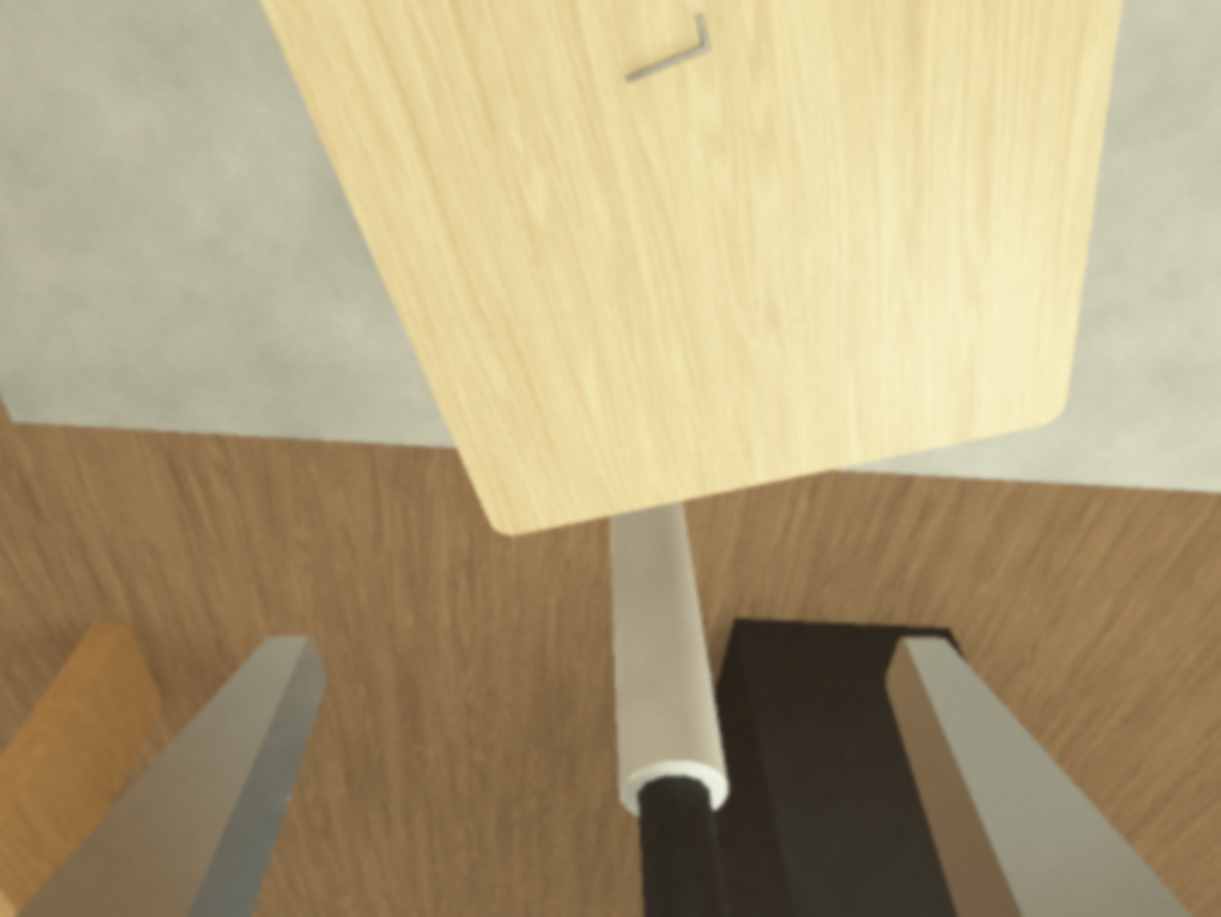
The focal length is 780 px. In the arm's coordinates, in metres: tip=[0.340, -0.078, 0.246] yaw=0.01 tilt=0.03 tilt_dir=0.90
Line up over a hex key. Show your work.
Hex key: at (676, 58)
Spot straight below the gripper: (593, 161)
Error right in the image ≈ 0.035 m
Error up in the image ≈ 0.041 m
Image right, in the arm's axes = (cos(yaw), sin(yaw)) = (cos(0.01), sin(0.01)) = (1.000, 0.010)
Image up, in the arm's axes = (-sin(yaw), cos(yaw)) = (-0.010, 1.000)
Move = error right × image right + error up × image up = 0.035 × (1.000, 0.010) + 0.041 × (-0.010, 1.000) = (0.035, 0.041) m
New position = tip + move = (0.340, -0.078) + (0.035, 0.041) = (0.375, -0.037) m
Distance to move = √(0.035² + 0.041²) = 0.054 m
Lined up already (within 0.02 m)? 0.054 ≥ 0.02, so no
